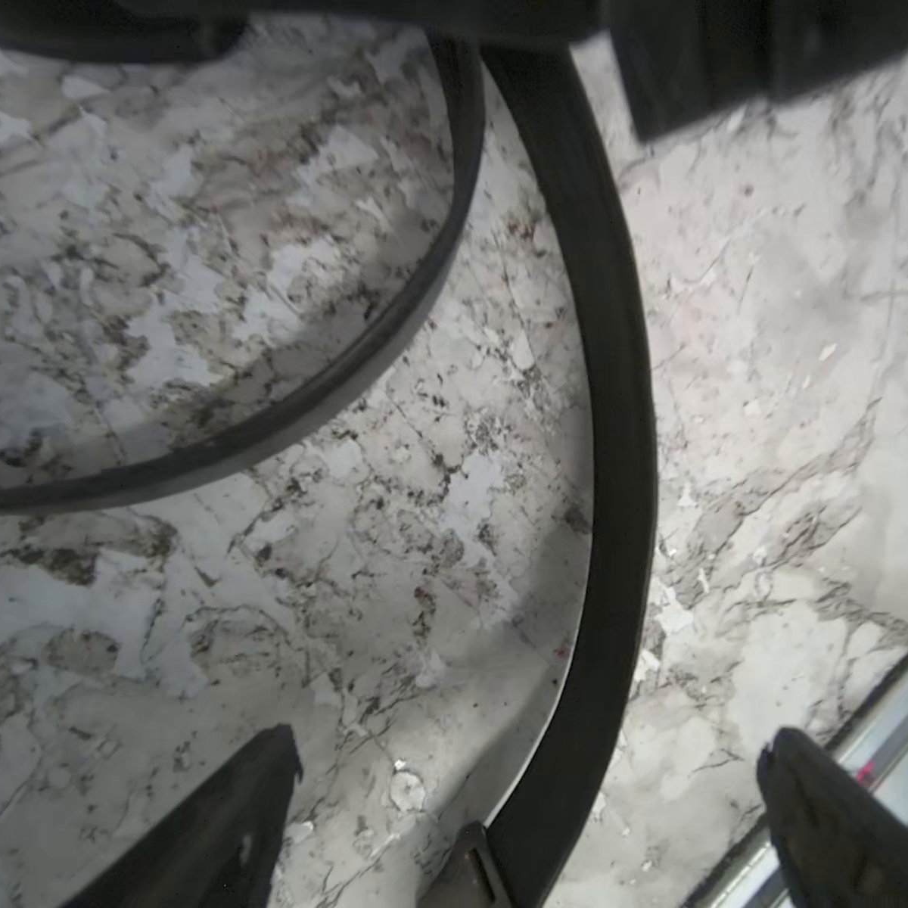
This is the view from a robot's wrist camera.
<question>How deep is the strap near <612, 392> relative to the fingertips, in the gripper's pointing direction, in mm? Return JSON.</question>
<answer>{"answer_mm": 83}</answer>
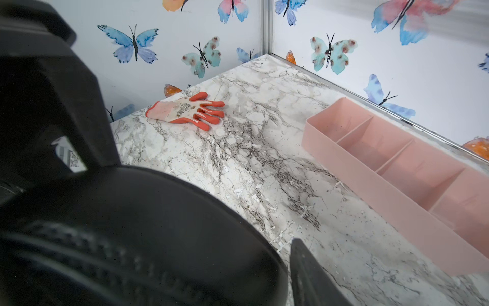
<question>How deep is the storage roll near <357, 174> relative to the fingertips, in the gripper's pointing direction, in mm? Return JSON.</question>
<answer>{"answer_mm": 181}</answer>
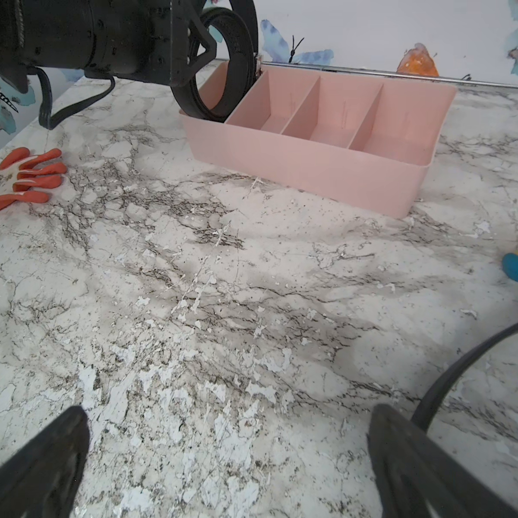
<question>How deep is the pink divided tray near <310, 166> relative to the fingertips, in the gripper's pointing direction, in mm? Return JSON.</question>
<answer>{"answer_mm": 264}</answer>
